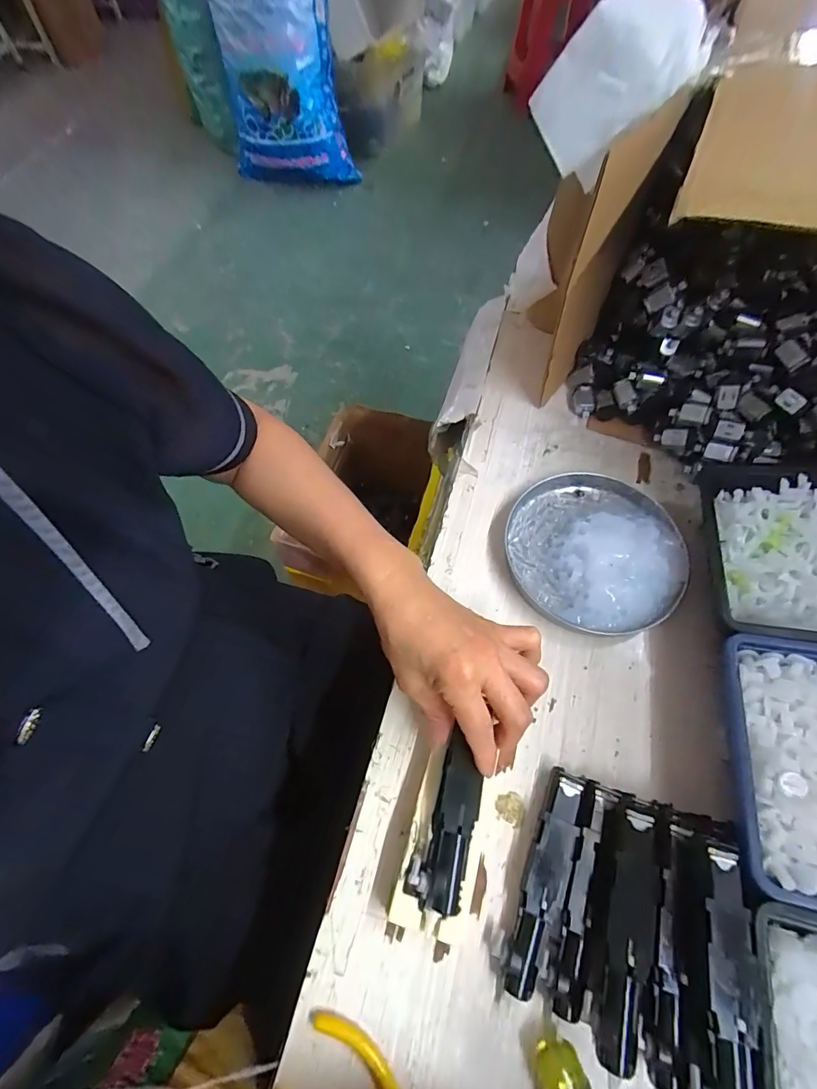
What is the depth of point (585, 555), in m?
0.366
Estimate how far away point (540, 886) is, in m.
0.269
